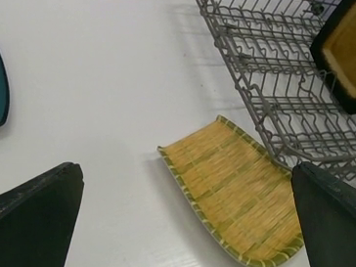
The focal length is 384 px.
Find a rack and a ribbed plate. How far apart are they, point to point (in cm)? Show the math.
Rack: pixel (273, 33), depth ≈ 82.1 cm
Ribbed plate: pixel (233, 191), depth ≈ 52.2 cm
Difference in the image plane ≈ 30.7 cm
Depth difference = 82.1 − 52.2 = 29.9 cm
Straight-line distance = √(difference in the image plane² + depth difference²) = √(30.7² + 29.9²) = 42.9 cm
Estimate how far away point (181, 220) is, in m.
0.473
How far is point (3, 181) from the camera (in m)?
0.422
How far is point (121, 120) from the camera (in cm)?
53.4
